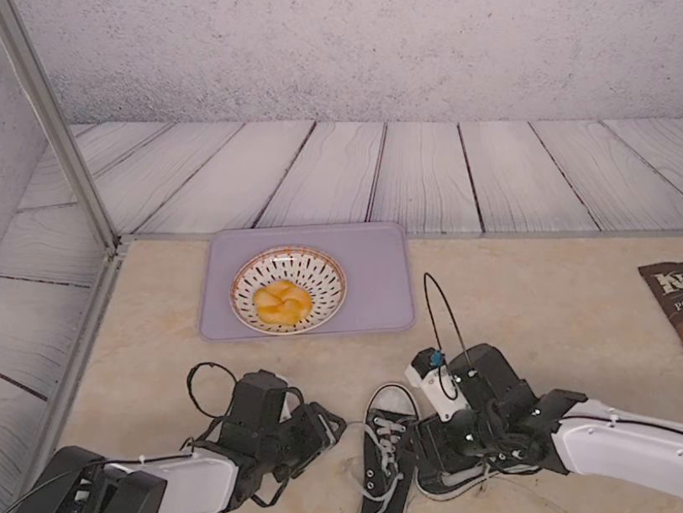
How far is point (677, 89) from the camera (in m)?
1.03
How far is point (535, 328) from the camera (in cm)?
110.7
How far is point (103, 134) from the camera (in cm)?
109.5
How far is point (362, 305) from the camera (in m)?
1.12
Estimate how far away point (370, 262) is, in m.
1.19
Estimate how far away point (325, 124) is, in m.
1.08
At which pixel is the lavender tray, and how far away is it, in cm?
(323, 276), 115.2 cm
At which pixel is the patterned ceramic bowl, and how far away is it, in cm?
(279, 289), 110.6 cm
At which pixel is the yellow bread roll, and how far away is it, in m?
(279, 303), 1.082 m
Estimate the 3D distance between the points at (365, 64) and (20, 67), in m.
0.52
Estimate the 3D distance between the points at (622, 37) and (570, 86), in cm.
10.2
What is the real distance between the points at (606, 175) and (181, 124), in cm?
76.4
